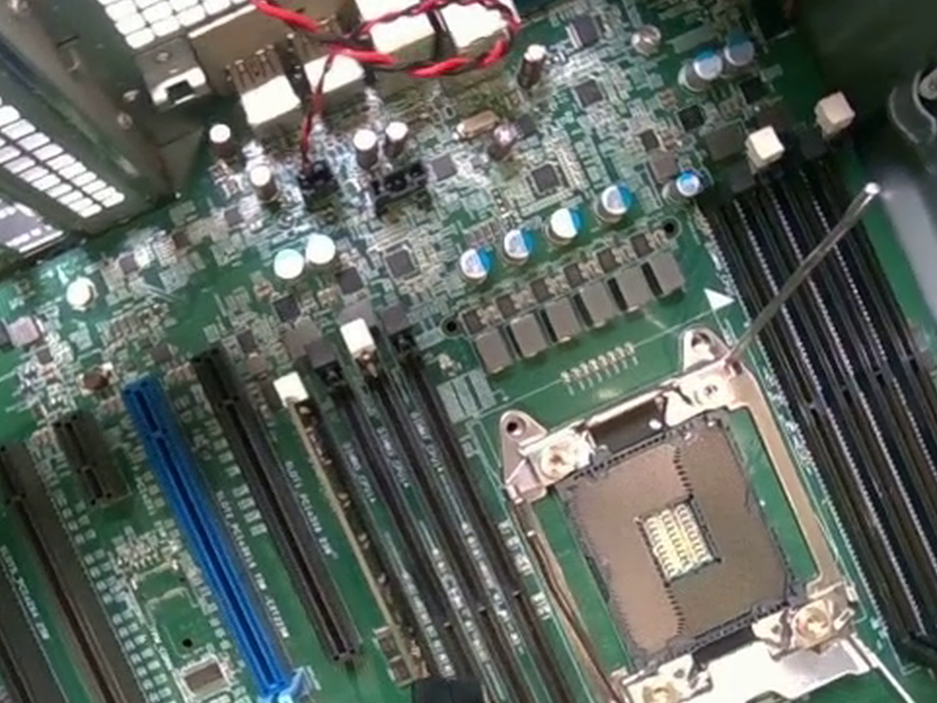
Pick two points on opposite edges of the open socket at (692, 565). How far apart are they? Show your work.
Physical size ≈ 8.7 cm
Edges: (618, 405), (756, 700)
Size in the image = sqrt((756 - 618)^2 + (700 - 405)^2) = 326 px
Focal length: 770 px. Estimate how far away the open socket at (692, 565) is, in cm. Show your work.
Depth = focal length * physical size / size in the image = 770 * 8.7 / 326 = 20.5 cm
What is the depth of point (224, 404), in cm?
20.2
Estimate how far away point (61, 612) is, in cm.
21.0
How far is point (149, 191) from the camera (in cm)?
20.0
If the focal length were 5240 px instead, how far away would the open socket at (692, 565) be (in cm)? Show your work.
Depth = focal length * physical size / size in the image = 5240 * 8.7 / 326 = 139.8 cm
